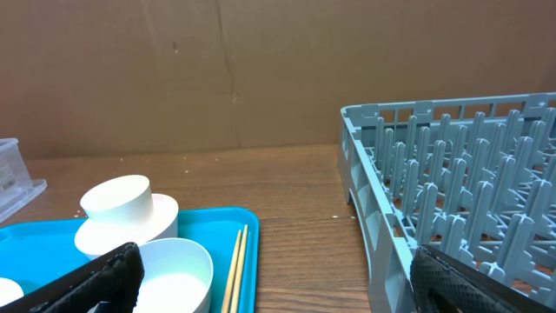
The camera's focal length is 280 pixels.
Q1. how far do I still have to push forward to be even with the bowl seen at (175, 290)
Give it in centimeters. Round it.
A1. 14 centimeters

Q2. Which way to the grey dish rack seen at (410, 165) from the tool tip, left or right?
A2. right

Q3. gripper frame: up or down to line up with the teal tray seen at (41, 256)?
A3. down

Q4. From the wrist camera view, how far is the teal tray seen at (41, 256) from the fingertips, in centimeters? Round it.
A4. 44 centimeters

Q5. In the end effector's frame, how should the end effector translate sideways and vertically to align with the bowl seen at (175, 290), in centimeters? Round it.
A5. left by 11 centimeters and down by 19 centimeters

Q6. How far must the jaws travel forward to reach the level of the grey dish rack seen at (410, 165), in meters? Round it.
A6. 0.22 meters

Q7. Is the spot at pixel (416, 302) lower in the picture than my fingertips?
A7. yes

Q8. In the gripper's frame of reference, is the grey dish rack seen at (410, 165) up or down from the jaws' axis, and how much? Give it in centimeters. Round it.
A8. down by 8 centimeters

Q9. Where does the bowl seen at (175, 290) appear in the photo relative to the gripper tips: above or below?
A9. below

